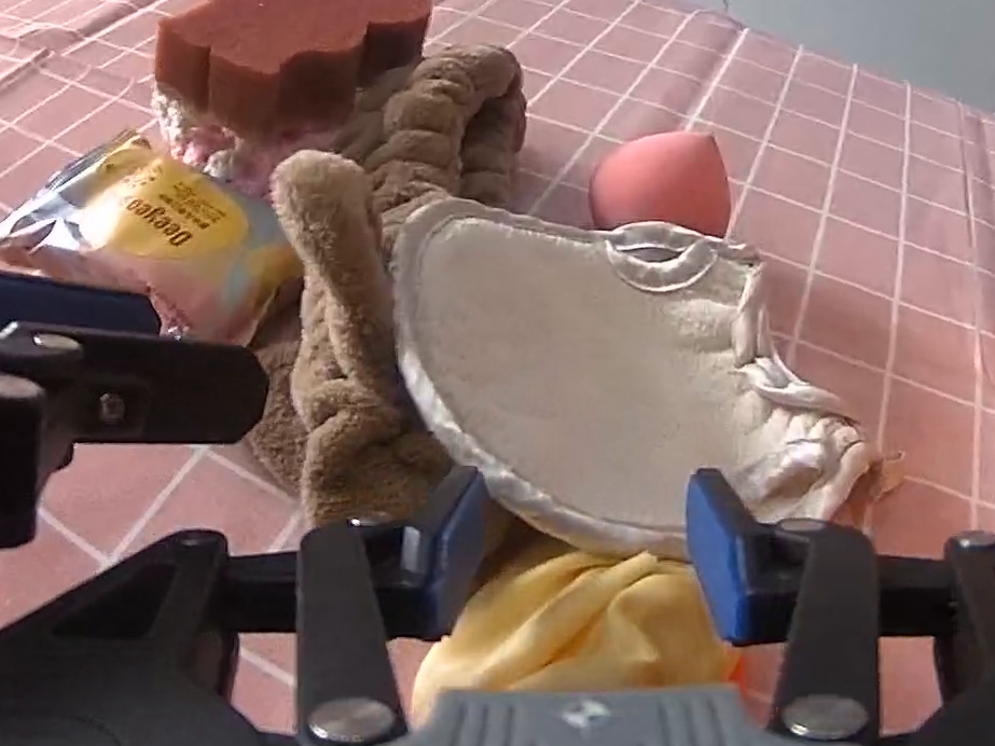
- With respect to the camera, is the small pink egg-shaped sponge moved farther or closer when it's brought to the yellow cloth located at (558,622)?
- Closer.
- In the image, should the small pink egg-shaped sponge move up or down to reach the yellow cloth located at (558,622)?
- Down.
